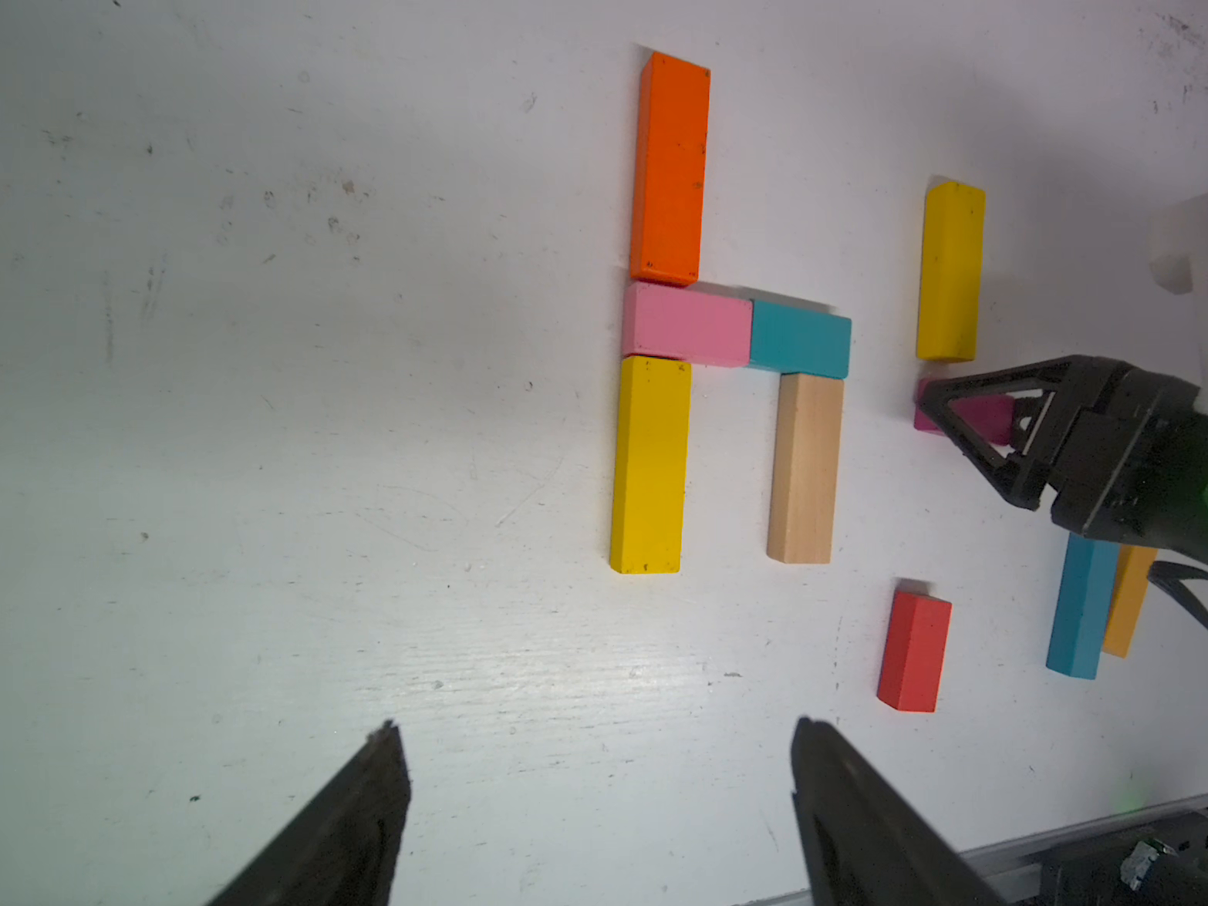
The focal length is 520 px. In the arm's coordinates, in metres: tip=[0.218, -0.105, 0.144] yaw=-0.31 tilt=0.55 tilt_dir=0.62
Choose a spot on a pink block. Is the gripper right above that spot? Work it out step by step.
Pink block: at (686, 325)
Spot straight below the gripper: (504, 570)
Offset right in the picture: about 0.078 m
Offset up in the picture: about 0.100 m
Picture right, in the arm's axes = (cos(yaw), sin(yaw)) = (cos(-0.31), sin(-0.31)) = (0.952, -0.305)
Picture up, in the arm's axes = (-sin(yaw), cos(yaw)) = (0.305, 0.952)
Move = offset right * picture right + offset up * picture up = 0.078 * (0.952, -0.305) + 0.100 * (0.305, 0.952) = (0.105, 0.071) m
New position = tip + move = (0.218, -0.105) + (0.105, 0.071) = (0.323, -0.034) m
Distance to move = sqrt(0.105^2 + 0.071^2) = 0.127 m
Lined up (within 0.02 m)? 0.127 >= 0.02, so no
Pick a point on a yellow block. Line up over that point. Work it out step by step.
Yellow block: at (655, 380)
Spot straight below the gripper: (504, 570)
Offset right in the picture: about 0.064 m
Offset up in the picture: about 0.076 m
Picture right, in the arm's axes = (cos(yaw), sin(yaw)) = (cos(-0.31), sin(-0.31)) = (0.952, -0.305)
Picture up, in the arm's axes = (-sin(yaw), cos(yaw)) = (0.305, 0.952)
Move = offset right * picture right + offset up * picture up = 0.064 * (0.952, -0.305) + 0.076 * (0.305, 0.952) = (0.084, 0.053) m
New position = tip + move = (0.218, -0.105) + (0.084, 0.053) = (0.302, -0.052) m
Distance to move = sqrt(0.084^2 + 0.053^2) = 0.099 m
Lined up before the move (within 0.02 m)? 0.099 >= 0.02, so no
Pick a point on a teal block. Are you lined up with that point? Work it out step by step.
Teal block: at (799, 341)
Spot straight below the gripper: (504, 570)
Offset right in the picture: about 0.139 m
Offset up in the picture: about 0.096 m
Picture right, in the arm's axes = (cos(yaw), sin(yaw)) = (cos(-0.31), sin(-0.31)) = (0.952, -0.305)
Picture up, in the arm's axes = (-sin(yaw), cos(yaw)) = (0.305, 0.952)
Move = offset right * picture right + offset up * picture up = 0.139 * (0.952, -0.305) + 0.096 * (0.305, 0.952) = (0.162, 0.049) m
New position = tip + move = (0.218, -0.105) + (0.162, 0.049) = (0.380, -0.056) m
Distance to move = sqrt(0.162^2 + 0.049^2) = 0.169 m
Lined up (within 0.02 m)? 0.169 >= 0.02, so no
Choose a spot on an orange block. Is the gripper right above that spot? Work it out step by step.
Orange block: at (676, 82)
Spot straight below the gripper: (504, 570)
Offset right in the picture: about 0.073 m
Offset up in the picture: about 0.197 m
Picture right, in the arm's axes = (cos(yaw), sin(yaw)) = (cos(-0.31), sin(-0.31)) = (0.952, -0.305)
Picture up, in the arm's axes = (-sin(yaw), cos(yaw)) = (0.305, 0.952)
Move = offset right * picture right + offset up * picture up = 0.073 * (0.952, -0.305) + 0.197 * (0.305, 0.952) = (0.130, 0.165) m
New position = tip + move = (0.218, -0.105) + (0.130, 0.165) = (0.348, 0.060) m
Distance to move = sqrt(0.130^2 + 0.165^2) = 0.210 m
Lined up (within 0.02 m)? 0.210 >= 0.02, so no
